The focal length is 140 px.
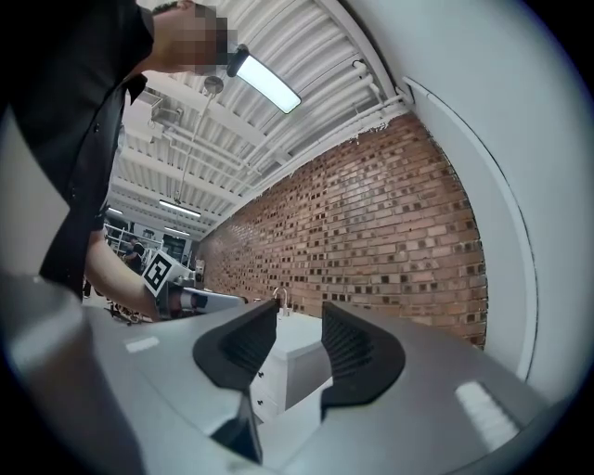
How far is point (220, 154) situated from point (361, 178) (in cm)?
208.2

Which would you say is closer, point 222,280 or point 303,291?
point 303,291

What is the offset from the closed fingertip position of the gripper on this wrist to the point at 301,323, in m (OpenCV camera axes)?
(0.021, 0.547, 0.770)

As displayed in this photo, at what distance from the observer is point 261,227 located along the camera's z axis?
1893 millimetres

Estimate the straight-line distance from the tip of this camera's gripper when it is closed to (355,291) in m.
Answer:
0.866

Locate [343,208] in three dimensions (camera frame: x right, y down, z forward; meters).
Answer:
(0.352, -0.220, 1.067)

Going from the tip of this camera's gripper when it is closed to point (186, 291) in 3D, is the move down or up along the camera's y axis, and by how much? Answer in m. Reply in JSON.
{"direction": "down", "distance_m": 0.031}

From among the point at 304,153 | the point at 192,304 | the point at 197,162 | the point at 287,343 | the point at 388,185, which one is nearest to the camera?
the point at 192,304

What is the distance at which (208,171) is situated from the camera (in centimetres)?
234.8

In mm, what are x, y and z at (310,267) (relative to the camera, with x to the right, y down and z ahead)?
(93, 258, 1130)

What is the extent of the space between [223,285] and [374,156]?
2907mm

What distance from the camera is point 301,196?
148.4cm

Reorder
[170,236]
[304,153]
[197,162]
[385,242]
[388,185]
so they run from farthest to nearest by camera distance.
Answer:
[170,236]
[197,162]
[304,153]
[388,185]
[385,242]

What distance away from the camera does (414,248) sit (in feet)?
2.160

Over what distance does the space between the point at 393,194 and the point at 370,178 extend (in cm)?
23.1

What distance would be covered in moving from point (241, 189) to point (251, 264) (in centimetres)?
194.0

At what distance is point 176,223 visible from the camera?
3.774m

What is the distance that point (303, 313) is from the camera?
1.045m

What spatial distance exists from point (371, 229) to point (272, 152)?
152.9cm

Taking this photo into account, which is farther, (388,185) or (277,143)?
(277,143)

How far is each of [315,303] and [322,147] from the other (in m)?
1.576

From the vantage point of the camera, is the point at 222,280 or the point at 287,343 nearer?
the point at 287,343

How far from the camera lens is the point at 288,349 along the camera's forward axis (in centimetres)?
50.5

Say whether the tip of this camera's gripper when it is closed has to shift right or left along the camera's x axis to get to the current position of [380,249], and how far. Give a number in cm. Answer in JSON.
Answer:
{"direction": "right", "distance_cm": 50.6}

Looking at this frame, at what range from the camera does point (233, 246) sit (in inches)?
97.04

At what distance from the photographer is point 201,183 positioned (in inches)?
100.10

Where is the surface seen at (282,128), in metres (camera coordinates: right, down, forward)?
(-0.182, -1.191, 1.326)
